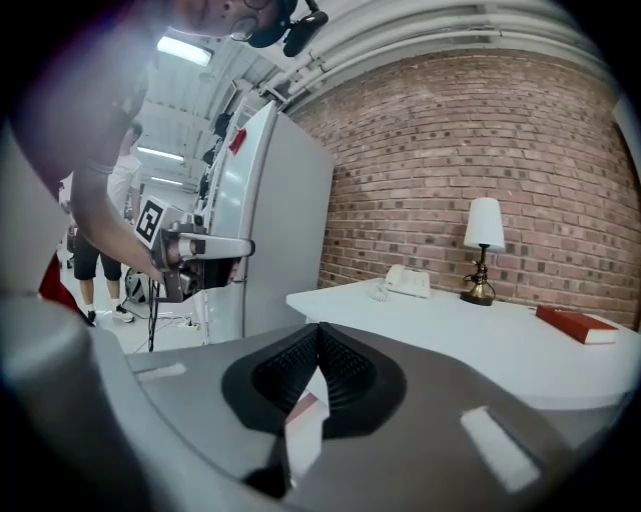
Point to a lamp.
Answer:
(484,244)

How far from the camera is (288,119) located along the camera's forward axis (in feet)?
2.068

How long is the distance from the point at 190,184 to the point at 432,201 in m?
7.489

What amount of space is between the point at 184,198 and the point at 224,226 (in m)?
7.324

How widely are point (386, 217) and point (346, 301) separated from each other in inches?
24.29

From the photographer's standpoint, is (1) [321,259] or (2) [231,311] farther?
(1) [321,259]

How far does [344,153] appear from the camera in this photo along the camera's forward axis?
1001 millimetres

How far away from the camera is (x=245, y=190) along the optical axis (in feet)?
1.768

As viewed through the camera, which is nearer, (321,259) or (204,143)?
(321,259)

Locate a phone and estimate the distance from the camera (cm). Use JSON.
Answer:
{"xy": [407, 283], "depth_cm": 48.3}

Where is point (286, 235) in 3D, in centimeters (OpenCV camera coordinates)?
(-16.9, -7.9, 73.2)

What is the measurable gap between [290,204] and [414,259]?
66.8 centimetres

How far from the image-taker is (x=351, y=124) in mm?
971

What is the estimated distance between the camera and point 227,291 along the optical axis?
59.4 centimetres

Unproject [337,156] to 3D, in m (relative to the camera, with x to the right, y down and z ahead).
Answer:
(0.118, -0.723, 1.041)

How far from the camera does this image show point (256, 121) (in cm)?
58.0

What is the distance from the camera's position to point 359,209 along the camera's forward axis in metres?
0.899

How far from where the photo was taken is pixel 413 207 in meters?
0.695
